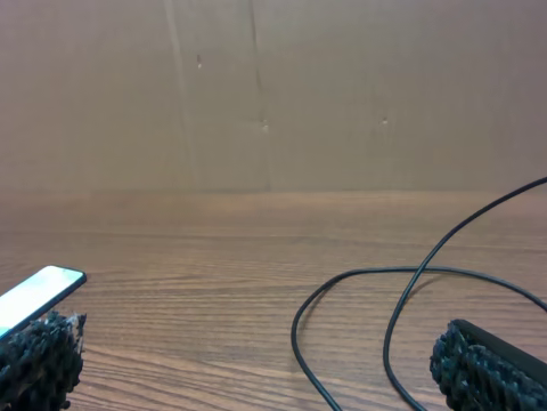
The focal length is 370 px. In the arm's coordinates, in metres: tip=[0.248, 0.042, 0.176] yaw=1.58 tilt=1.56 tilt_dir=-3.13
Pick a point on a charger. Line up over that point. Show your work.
Charger: pixel (401, 301)
Spot straight below the gripper: below the image
Gap right in the image ~ 0.113 m
Gap up in the image ~ 0.215 m
Image right, in the arm's axes = (cos(yaw), sin(yaw)) = (cos(1.58), sin(1.58)) = (-0.009, 1.000)
Image up, in the arm's axes = (-sin(yaw), cos(yaw)) = (-1.000, -0.009)
Move = gap right * image right + gap up * image up = 0.113 * (-0.009, 1.000) + 0.215 * (-1.000, -0.009) = (-0.216, 0.111) m
Target = tip + move = (0.248, 0.042) + (-0.216, 0.111) = (0.032, 0.153) m
Length of the move = sqrt((-0.216)**2 + 0.111**2) = 0.243 m
Lined up to begin with (within 0.02 m)? 0.243 >= 0.02, so no
